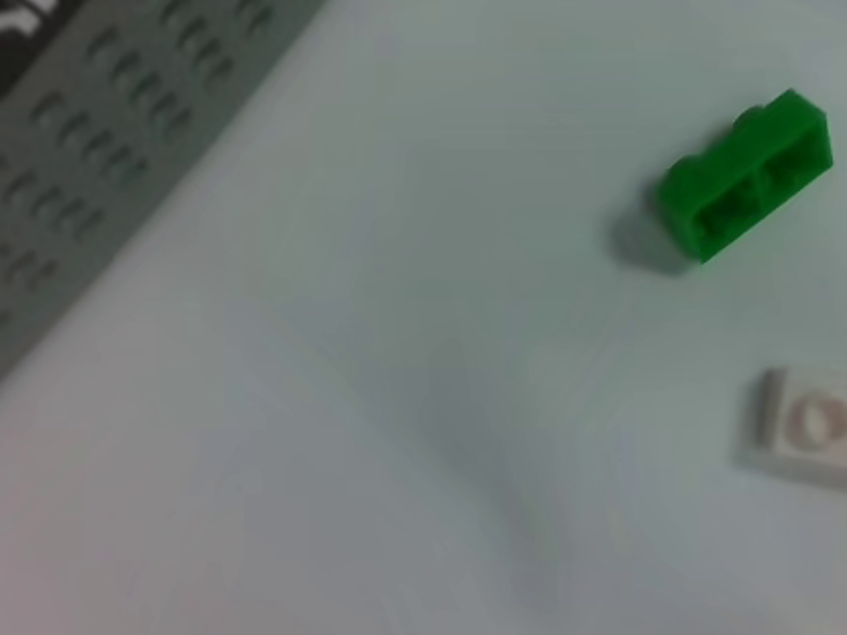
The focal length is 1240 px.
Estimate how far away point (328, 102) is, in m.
0.23
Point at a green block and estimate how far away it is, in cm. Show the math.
Location: (746, 174)
Opposite edges: (666, 230), (823, 113)
Apparent size = √((823 - 666)² + (230 - 113)²) = 196 px
Real size ≈ 3.4 cm
Depth = focal length · real size / apparent size = 1240 · 3.4 / 196 = 21.5 cm
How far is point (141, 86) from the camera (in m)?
0.17
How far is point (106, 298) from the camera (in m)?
0.22
